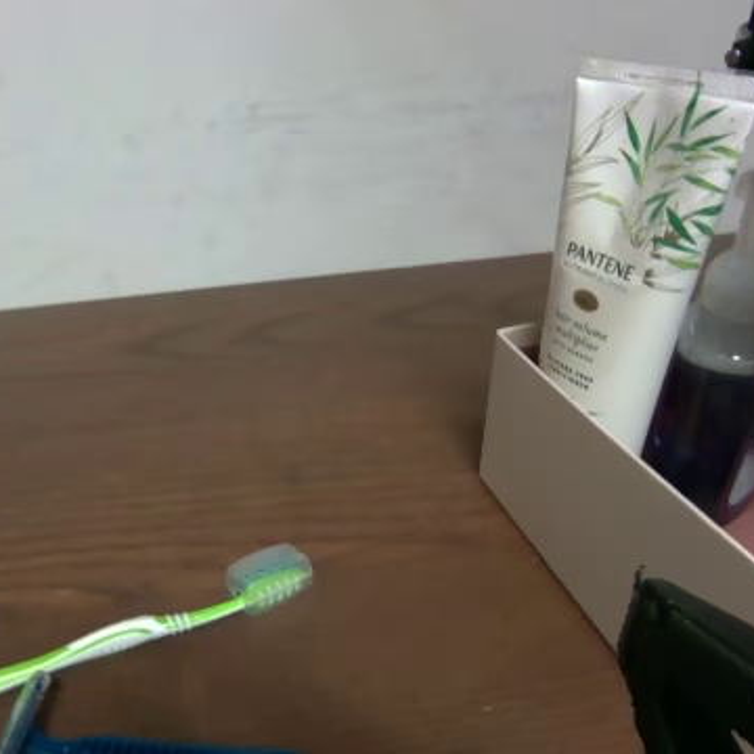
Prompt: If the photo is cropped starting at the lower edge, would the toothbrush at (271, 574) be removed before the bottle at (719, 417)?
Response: yes

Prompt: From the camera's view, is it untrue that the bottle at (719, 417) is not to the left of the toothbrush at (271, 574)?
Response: no

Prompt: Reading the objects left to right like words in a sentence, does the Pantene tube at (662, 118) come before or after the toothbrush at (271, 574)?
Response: after

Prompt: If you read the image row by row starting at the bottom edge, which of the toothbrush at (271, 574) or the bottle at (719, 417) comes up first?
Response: the toothbrush

